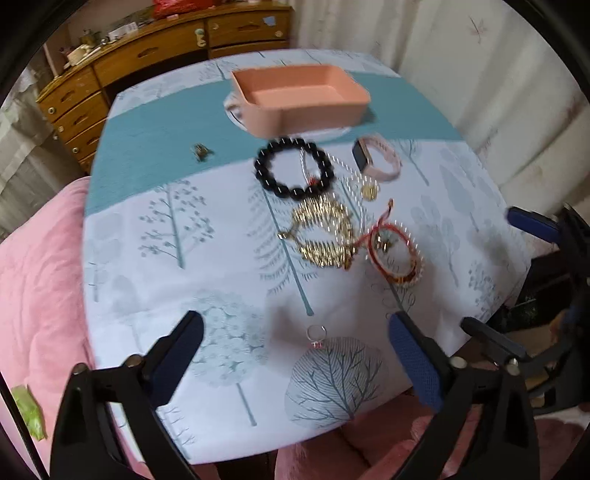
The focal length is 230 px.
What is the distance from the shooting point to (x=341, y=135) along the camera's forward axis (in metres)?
0.275

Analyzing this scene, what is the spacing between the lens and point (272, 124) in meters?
0.236

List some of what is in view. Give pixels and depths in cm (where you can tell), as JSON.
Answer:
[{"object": "pink blanket", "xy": [41, 281]}, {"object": "pink tray", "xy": [301, 98], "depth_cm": 29.7}, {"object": "ring", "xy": [316, 335]}, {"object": "pink watch band", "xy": [378, 159]}, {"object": "table", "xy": [148, 229], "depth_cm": 20.6}, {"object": "small gold pendant", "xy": [370, 192], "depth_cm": 24.1}]

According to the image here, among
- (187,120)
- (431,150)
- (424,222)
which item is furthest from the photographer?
(431,150)

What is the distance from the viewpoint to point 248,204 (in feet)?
0.738

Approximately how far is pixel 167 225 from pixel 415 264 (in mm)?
264

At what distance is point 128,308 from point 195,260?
9.0 cm

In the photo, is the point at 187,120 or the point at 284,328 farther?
the point at 187,120

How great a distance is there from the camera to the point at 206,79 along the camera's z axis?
0.314 m

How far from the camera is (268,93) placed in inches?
11.60

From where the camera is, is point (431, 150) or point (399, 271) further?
point (431, 150)

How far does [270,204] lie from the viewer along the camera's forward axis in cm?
22.7

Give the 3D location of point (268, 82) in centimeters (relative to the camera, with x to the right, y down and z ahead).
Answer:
(-4.0, -26.6, 28.5)

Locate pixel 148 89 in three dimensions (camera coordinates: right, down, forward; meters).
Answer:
(-0.295, -0.328, 0.302)

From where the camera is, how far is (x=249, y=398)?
0.163 m

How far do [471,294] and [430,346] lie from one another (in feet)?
0.720

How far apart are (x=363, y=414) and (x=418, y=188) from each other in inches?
10.60

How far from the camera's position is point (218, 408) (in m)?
0.156
